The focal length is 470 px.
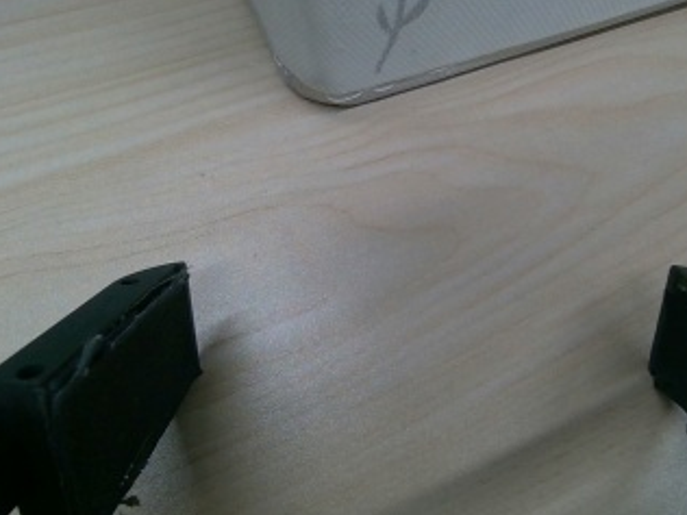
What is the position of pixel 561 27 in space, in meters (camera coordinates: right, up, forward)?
(0.077, 0.082, 0.161)

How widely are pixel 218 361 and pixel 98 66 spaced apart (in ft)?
0.38

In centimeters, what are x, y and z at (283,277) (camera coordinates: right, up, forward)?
(-1.6, -0.5, 13.3)

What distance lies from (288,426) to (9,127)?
0.427 feet

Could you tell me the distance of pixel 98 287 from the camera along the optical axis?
0.437ft

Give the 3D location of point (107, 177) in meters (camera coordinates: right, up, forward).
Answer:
(-0.071, 0.024, 0.148)

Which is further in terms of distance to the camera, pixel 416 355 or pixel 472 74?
pixel 472 74

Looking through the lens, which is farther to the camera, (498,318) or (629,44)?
(629,44)

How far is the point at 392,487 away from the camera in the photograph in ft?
0.36

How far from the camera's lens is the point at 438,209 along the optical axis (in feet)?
0.46

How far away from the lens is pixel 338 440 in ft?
0.38

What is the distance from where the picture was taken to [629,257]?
0.434 ft

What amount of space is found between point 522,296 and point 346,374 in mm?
53

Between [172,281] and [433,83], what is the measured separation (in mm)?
116

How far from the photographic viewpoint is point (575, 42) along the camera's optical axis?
167mm

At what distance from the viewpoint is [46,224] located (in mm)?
142

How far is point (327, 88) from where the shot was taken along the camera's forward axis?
0.15 metres

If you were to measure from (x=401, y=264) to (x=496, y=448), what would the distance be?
0.05m

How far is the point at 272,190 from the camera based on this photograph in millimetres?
145

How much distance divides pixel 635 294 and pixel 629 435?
3.9 centimetres

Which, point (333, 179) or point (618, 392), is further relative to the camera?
point (333, 179)
